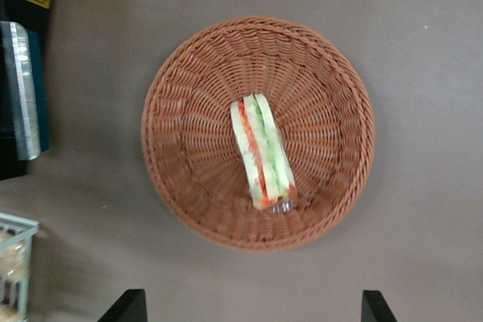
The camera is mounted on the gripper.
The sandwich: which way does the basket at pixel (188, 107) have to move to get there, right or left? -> right
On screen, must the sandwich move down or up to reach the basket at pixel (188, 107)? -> up
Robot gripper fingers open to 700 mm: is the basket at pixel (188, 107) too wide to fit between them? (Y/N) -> N
